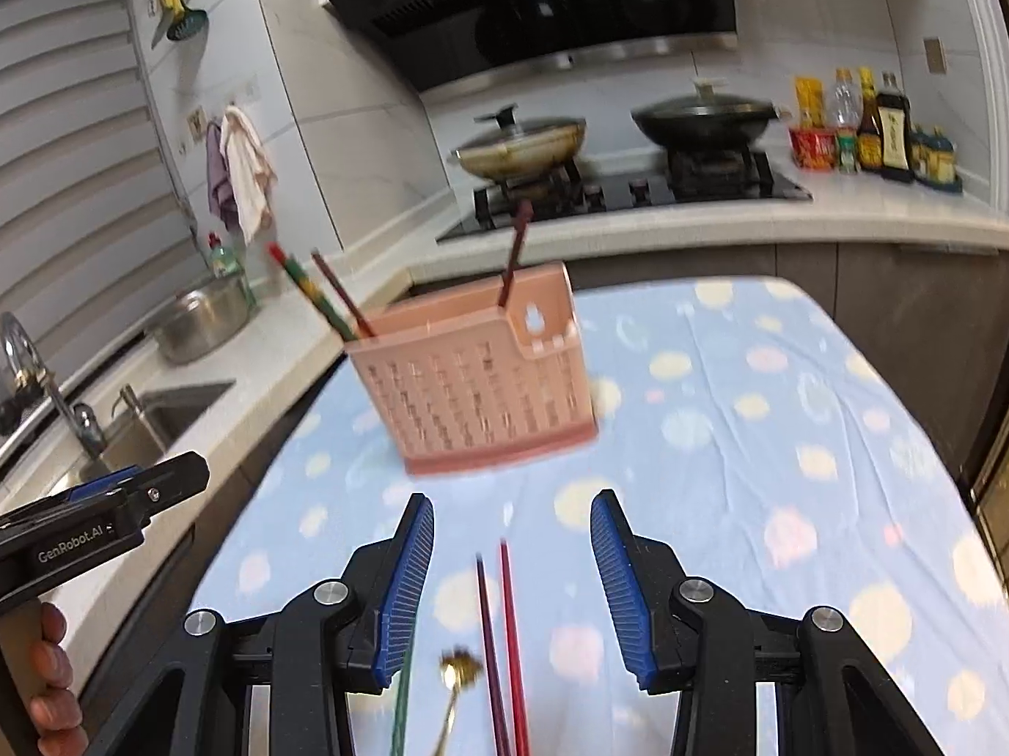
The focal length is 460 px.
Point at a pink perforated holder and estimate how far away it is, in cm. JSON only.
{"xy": [470, 382], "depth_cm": 36.1}
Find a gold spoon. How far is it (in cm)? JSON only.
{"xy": [462, 666], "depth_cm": 24.6}
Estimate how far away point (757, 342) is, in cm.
45.3
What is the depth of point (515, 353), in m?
0.344
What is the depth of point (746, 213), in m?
0.635
